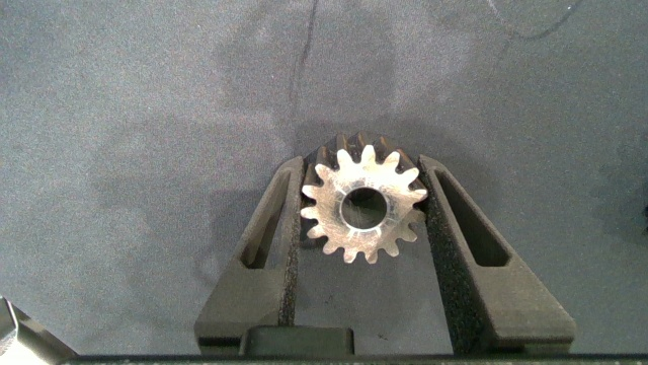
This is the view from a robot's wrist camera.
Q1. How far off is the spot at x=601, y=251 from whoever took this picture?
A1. About 139 millimeters from the camera.

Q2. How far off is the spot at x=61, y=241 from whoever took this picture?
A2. About 136 millimeters from the camera.

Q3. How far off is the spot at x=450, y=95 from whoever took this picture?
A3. About 117 millimeters from the camera.

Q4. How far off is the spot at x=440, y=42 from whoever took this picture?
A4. About 111 millimeters from the camera.

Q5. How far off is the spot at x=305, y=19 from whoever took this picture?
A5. About 109 millimeters from the camera.

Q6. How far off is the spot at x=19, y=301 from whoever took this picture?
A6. About 145 millimeters from the camera.

